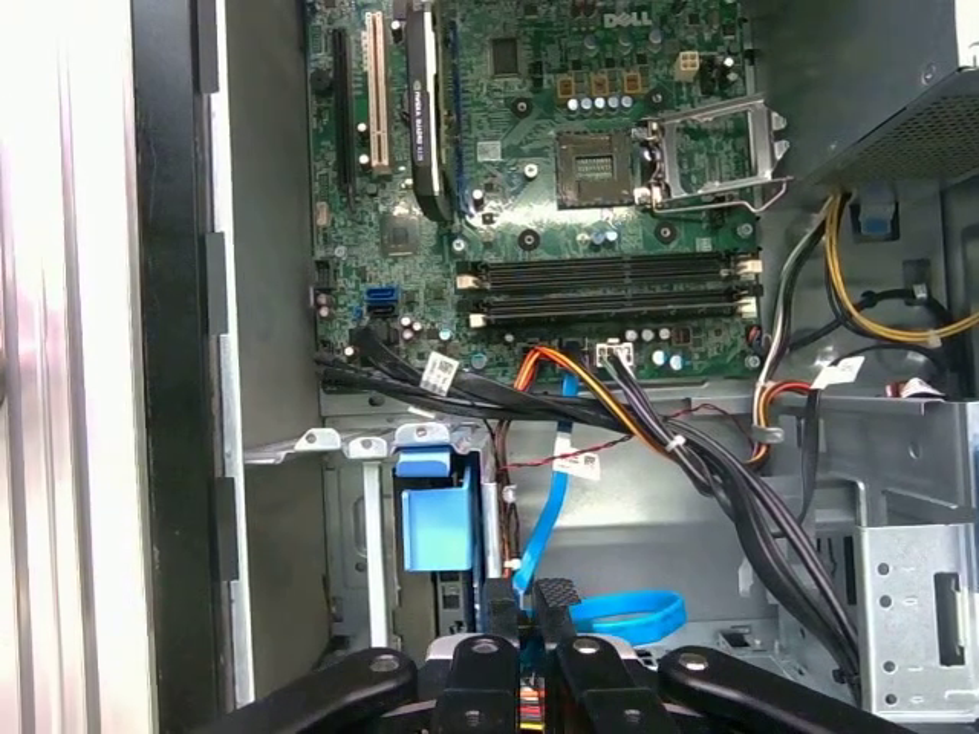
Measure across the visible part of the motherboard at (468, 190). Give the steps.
True size ≈ 21.7 cm
Edges: (314, 190), (702, 190)
Size in the image = 702 - 314 = 388 px
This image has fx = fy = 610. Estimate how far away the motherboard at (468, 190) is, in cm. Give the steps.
Depth = focal length × true size / size in the image = 610 × 21.7 / 388 = 34.1 cm
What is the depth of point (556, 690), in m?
0.112
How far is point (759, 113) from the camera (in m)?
0.312
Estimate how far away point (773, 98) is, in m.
0.317
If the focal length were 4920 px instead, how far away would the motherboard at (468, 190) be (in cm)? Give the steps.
Depth = focal length × true size / size in the image = 4920 × 21.7 / 388 = 275.2 cm
